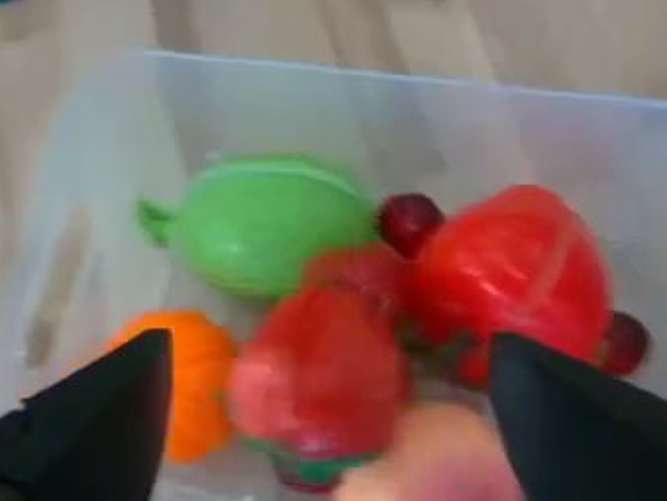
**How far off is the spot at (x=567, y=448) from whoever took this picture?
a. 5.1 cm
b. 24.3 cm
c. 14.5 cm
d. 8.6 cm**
d.

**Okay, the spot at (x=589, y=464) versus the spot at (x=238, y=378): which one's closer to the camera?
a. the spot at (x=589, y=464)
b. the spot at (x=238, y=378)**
a.

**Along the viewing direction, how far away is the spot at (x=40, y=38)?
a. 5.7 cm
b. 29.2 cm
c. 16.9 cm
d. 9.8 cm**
b.

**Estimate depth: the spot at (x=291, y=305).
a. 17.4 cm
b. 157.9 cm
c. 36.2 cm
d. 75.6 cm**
a.

